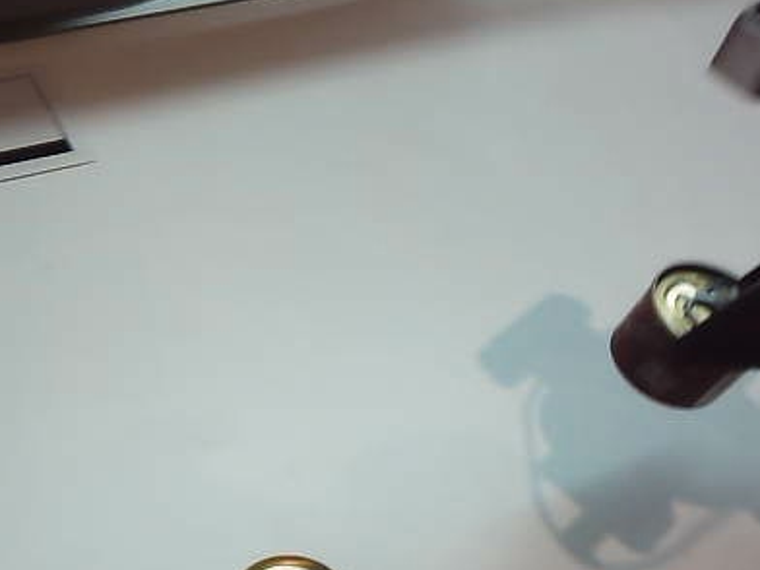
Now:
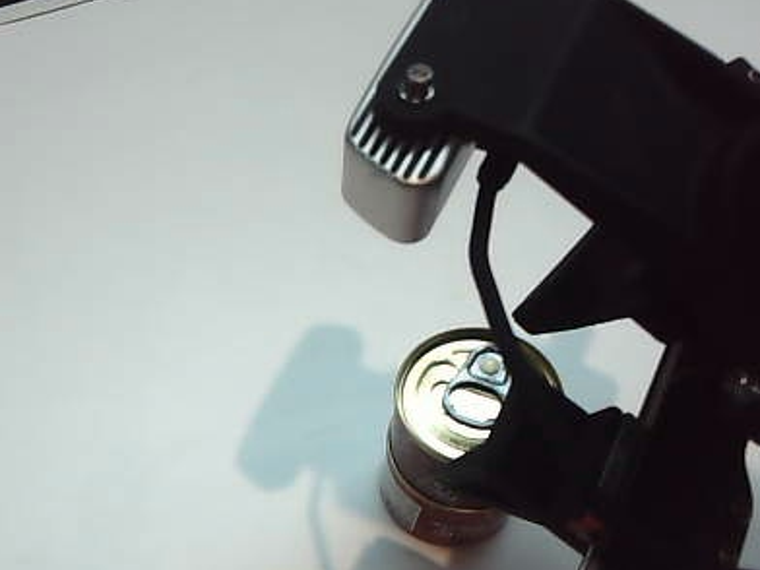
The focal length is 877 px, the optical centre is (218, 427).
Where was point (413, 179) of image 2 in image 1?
moved
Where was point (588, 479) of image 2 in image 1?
moved
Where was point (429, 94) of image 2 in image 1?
moved
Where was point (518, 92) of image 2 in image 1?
moved
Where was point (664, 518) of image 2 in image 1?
moved
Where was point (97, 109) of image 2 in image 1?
out of view
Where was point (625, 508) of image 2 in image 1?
moved
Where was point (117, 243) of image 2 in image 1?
out of view
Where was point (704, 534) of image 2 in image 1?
moved
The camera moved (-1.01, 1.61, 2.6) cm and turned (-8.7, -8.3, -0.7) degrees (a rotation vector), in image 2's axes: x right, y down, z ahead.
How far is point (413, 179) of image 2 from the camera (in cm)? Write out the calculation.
In image 1: it moved, so can't triangulate
Depth by eye ≈ 17.8 cm
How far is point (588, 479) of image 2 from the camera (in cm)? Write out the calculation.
In image 1: it moved, so can't triangulate
Depth by eye ≈ 19.5 cm
